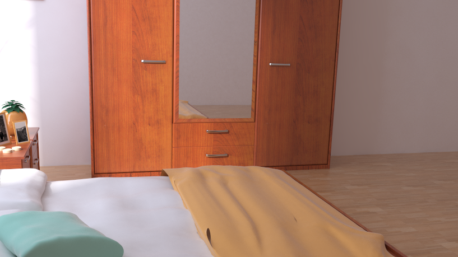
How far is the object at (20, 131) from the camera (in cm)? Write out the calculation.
Endpoints: (20, 121), (23, 143)
Real size: about 13.3 cm
Apparent size = sqrt((23 - 20)^2 + (143 - 121)^2) = 22 px
Focal length: about 500 px
Distance from the camera = focal length * real size / apparent size = 500 * 13.3 / 22 = 302.3 cm
